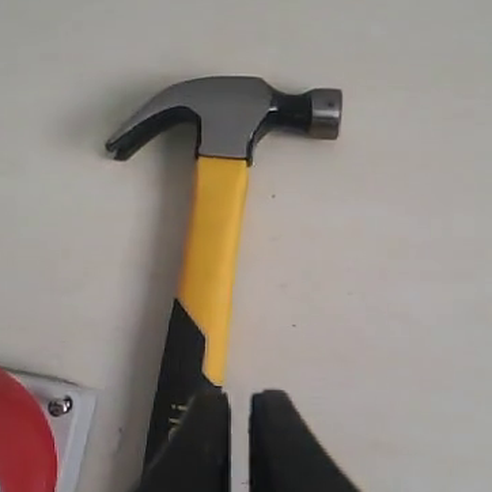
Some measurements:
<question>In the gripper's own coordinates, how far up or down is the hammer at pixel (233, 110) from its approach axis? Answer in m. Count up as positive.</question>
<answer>0.029</answer>
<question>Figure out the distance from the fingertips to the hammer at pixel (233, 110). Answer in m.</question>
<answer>0.212</answer>
